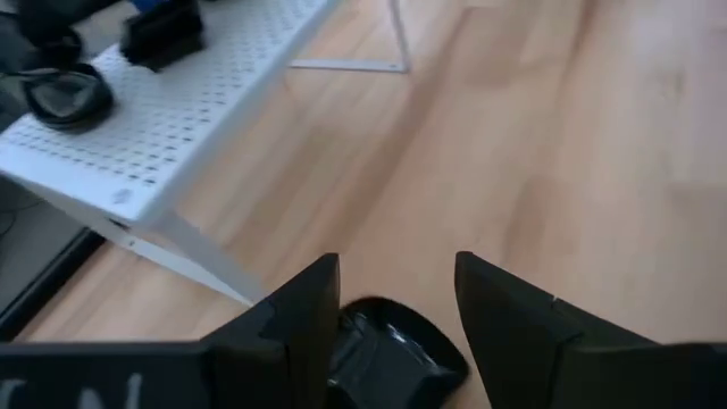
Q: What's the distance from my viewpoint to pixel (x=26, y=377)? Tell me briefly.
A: Roughly 3.5 centimeters.
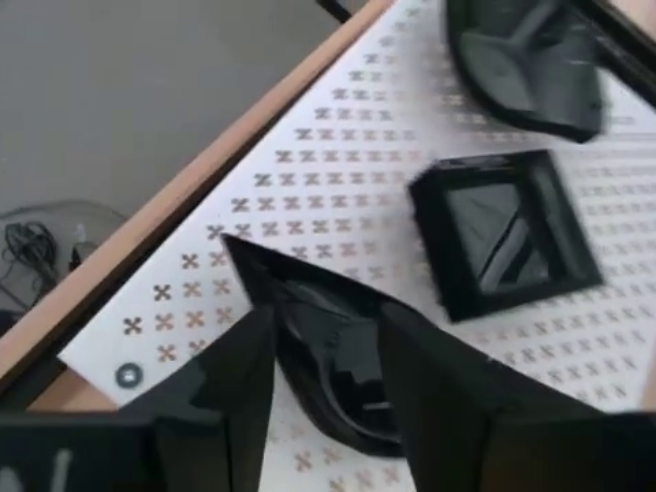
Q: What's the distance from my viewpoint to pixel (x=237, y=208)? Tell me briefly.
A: Roughly 17.4 centimeters.
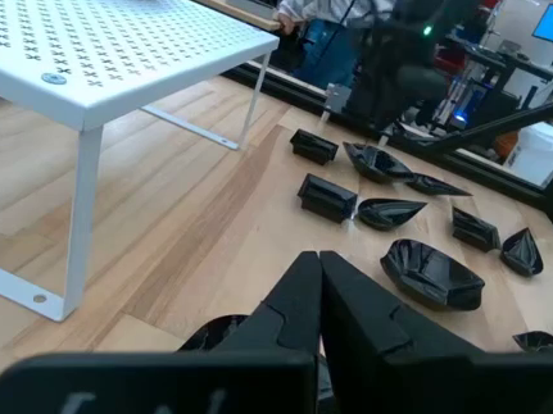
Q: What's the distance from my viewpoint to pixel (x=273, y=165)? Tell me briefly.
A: Roughly 51.6 centimeters.
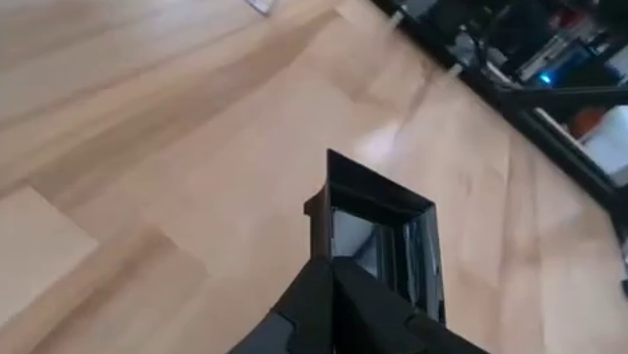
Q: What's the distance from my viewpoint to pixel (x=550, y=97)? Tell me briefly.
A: Roughly 61.6 centimeters.
